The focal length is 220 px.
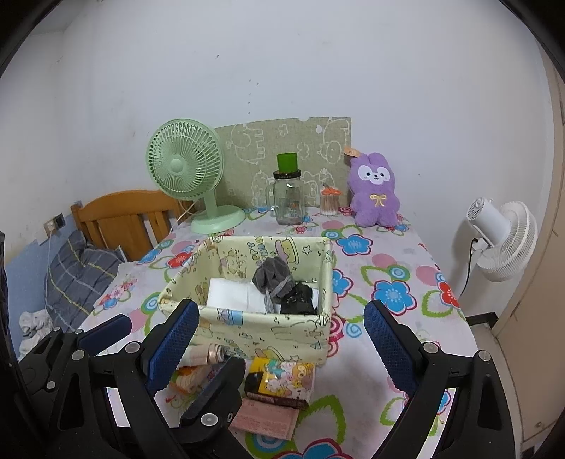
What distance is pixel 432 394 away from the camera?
4.3cm

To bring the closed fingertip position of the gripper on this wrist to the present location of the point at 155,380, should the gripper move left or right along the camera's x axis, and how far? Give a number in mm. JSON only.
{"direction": "left", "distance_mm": 47}

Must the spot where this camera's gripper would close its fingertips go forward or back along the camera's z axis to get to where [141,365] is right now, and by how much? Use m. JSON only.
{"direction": "back", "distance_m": 0.069}

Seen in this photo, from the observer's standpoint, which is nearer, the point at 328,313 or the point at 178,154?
the point at 328,313

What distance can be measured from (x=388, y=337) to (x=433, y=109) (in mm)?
733

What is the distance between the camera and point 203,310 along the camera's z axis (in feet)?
0.682

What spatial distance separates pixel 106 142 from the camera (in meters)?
0.679

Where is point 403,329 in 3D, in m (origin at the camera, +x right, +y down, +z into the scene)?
(0.054, 0.039, 0.080)

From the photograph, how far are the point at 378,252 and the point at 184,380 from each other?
424 millimetres

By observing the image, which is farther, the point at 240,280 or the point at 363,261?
the point at 363,261

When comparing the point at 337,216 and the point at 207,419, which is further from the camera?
the point at 337,216

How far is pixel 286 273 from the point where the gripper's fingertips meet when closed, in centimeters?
18.1

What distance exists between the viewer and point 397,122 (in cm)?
51.7

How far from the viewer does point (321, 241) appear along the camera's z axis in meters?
0.315

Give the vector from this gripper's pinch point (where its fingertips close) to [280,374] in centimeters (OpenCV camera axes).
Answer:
(-0.1, 11.0, 8.1)

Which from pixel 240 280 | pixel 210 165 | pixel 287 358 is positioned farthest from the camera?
pixel 210 165

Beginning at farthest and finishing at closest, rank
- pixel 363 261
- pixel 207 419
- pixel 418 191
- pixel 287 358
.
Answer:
pixel 418 191
pixel 363 261
pixel 287 358
pixel 207 419

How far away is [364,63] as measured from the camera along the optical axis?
1.449ft

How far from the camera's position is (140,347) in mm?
67

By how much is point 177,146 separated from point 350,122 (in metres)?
0.481

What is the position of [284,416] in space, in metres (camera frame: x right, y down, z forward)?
(0.004, 0.186, 0.177)

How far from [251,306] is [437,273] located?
36.0 cm

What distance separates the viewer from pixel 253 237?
0.336m

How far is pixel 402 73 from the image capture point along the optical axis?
1.405ft

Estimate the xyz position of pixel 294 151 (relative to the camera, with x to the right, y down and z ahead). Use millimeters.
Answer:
(42, -279, 627)

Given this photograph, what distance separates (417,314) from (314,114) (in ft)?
1.886

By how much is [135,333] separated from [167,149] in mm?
410
